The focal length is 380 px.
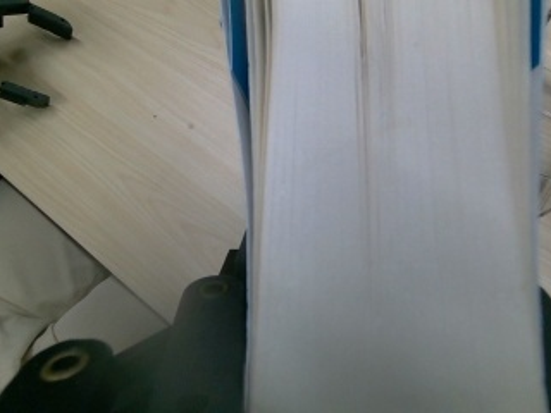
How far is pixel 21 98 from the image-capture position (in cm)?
39.6

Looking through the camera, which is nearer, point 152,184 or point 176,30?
point 152,184

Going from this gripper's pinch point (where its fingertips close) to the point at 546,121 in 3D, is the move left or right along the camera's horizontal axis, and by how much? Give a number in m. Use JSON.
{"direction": "right", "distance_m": 0.221}

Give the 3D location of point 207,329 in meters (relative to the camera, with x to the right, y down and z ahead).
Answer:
(-0.012, 0.023, 0.071)

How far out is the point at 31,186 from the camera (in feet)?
1.291

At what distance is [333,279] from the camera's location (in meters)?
0.062

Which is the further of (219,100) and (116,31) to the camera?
(116,31)

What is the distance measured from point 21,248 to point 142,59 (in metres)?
0.267

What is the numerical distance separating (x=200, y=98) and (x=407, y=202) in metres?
0.353

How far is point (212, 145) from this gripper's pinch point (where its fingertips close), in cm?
27.5

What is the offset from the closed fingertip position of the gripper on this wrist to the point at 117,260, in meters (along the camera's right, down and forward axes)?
(-0.160, 0.043, 0.241)

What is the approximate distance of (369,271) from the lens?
61 millimetres

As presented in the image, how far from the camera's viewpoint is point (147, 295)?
337 millimetres

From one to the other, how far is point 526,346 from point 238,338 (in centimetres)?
4.8

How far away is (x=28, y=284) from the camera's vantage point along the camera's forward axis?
0.464 m

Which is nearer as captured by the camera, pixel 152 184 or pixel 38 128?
pixel 152 184

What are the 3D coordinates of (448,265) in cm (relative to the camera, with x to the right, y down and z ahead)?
(2.8, 1.0, 5.9)

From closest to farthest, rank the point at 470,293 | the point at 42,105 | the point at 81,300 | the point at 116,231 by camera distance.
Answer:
the point at 470,293 → the point at 116,231 → the point at 42,105 → the point at 81,300

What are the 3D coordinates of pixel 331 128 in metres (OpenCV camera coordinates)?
(0.010, -0.014, 0.066)

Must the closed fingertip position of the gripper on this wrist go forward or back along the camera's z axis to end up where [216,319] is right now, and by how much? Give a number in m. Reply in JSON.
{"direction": "back", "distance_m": 0.037}

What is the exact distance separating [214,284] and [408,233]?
45mm

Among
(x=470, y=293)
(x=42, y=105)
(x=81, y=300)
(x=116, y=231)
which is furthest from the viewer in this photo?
(x=81, y=300)

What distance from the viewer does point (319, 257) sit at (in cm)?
6.3

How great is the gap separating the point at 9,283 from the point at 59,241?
0.066 m

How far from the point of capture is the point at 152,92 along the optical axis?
398 mm

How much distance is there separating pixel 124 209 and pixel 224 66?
0.568 ft

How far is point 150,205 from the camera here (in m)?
0.362
